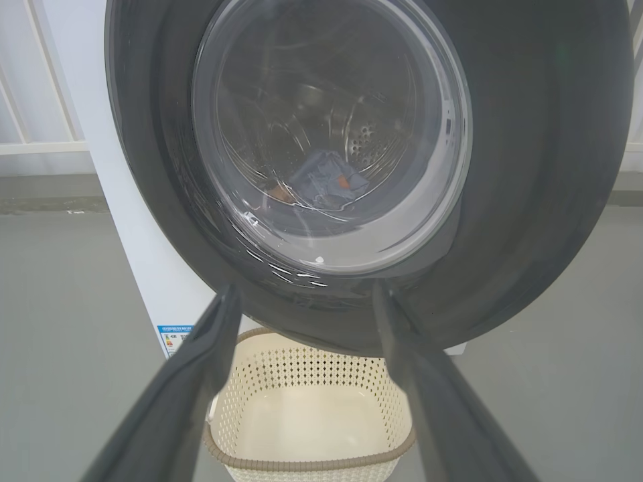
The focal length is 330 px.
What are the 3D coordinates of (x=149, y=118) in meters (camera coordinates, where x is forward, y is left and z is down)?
(0.346, 0.186, -0.133)

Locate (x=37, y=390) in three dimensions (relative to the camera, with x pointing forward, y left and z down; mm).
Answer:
(557, 504, 267)

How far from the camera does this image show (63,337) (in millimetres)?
652

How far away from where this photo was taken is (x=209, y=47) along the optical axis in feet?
1.132

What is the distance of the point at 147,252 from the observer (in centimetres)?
46.6

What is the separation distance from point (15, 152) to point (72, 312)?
2.385 ft

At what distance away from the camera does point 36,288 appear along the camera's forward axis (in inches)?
29.72

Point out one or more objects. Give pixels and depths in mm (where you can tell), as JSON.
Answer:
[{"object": "basket", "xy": [311, 415], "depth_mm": 552}, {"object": "clothes", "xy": [323, 184]}]

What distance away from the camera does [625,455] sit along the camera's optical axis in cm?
47.3

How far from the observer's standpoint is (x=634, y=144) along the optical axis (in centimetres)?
127.3

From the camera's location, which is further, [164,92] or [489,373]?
[489,373]

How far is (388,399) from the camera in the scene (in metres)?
0.522

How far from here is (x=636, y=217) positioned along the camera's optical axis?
3.823 ft

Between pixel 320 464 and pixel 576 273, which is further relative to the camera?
pixel 576 273

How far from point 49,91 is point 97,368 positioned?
34.60 inches

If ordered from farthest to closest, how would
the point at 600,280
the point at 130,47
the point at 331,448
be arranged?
the point at 600,280, the point at 331,448, the point at 130,47

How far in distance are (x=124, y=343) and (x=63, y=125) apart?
802 mm

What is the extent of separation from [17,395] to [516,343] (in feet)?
3.085
